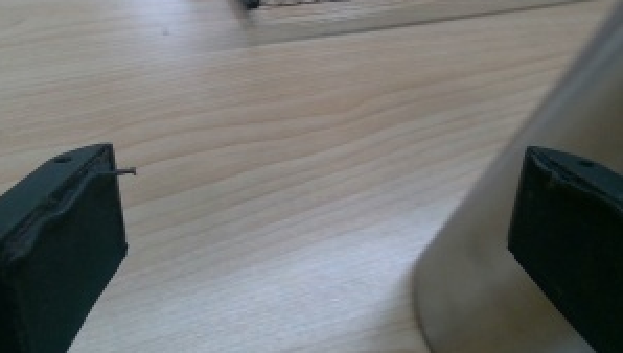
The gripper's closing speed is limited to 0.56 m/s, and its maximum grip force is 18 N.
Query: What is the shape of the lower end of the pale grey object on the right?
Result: Rounded
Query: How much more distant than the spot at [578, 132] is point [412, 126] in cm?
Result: 14.3 cm
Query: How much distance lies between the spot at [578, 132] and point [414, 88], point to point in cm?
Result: 16.8 cm
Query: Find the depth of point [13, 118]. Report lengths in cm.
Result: 20.2 cm
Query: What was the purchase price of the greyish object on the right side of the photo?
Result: The photo cannot show that.
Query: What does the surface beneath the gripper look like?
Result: It is a light-coloured surface with a visible wood grain.
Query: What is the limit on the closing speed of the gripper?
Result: The closing speed is limited to 0.56 m/s.
